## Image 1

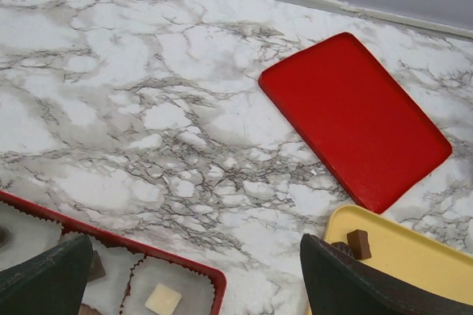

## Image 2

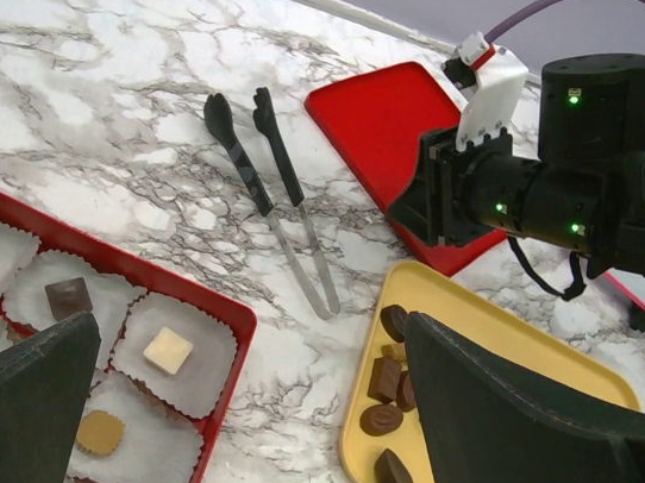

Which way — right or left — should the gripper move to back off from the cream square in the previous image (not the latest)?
right
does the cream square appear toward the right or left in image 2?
left
